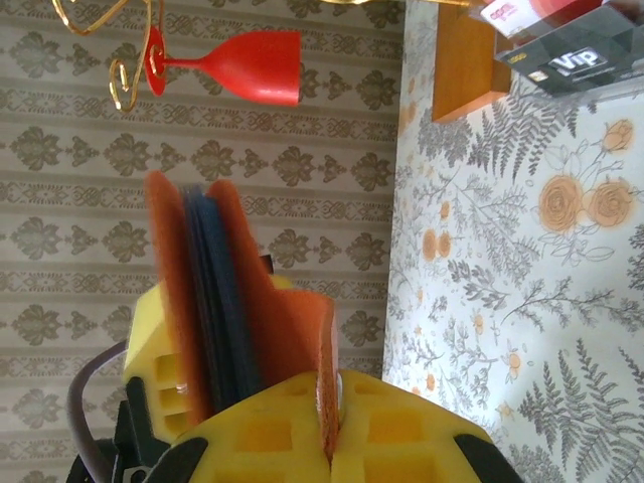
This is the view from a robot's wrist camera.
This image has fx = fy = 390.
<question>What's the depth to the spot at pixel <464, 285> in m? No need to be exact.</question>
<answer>~0.40 m.</answer>
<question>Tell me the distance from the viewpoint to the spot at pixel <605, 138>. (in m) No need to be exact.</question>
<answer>~0.24 m.</answer>
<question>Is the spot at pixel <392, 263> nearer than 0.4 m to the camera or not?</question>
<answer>Nope.</answer>
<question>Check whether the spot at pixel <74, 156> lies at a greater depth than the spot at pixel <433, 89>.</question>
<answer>Yep.</answer>
